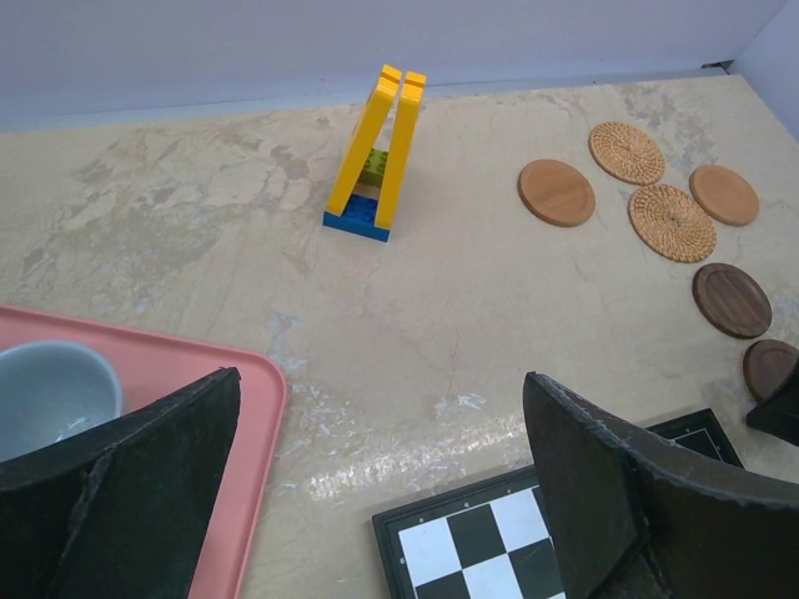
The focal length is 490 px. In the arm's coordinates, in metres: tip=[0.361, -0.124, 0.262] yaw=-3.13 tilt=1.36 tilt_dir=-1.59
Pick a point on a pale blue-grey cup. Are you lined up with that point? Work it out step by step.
Pale blue-grey cup: pixel (59, 387)
Going straight down, the gripper lands at: (338, 497)
Error right in the image ≈ -0.183 m
Error up in the image ≈ 0.053 m
Image right, in the arm's axes = (cos(yaw), sin(yaw)) = (cos(-3.13), sin(-3.13)) = (-1.000, -0.012)
Image up, in the arm's axes = (-sin(yaw), cos(yaw)) = (0.012, -1.000)
Move = error right · image right + error up · image up = -0.183 · (-1.000, -0.012) + 0.053 · (0.012, -1.000) = (0.184, -0.051) m
New position = tip + move = (0.361, -0.124) + (0.184, -0.051) = (0.545, -0.175) m
Distance to move = √(0.184² + (-0.051)²) = 0.191 m
Lined up (within 0.02 m)? 0.191 ≥ 0.02, so no
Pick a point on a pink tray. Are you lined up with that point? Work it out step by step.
Pink tray: pixel (156, 365)
Going straight down, the gripper lands at: (338, 497)
Error right in the image ≈ -0.147 m
Error up in the image ≈ 0.092 m
Image right, in the arm's axes = (cos(yaw), sin(yaw)) = (cos(-3.13), sin(-3.13)) = (-1.000, -0.012)
Image up, in the arm's axes = (-sin(yaw), cos(yaw)) = (0.012, -1.000)
Move = error right · image right + error up · image up = -0.147 · (-1.000, -0.012) + 0.092 · (0.012, -1.000) = (0.148, -0.090) m
New position = tip + move = (0.361, -0.124) + (0.148, -0.090) = (0.509, -0.214) m
Distance to move = √(0.148² + (-0.090)²) = 0.173 m
Lined up (within 0.02 m)? 0.173 ≥ 0.02, so no
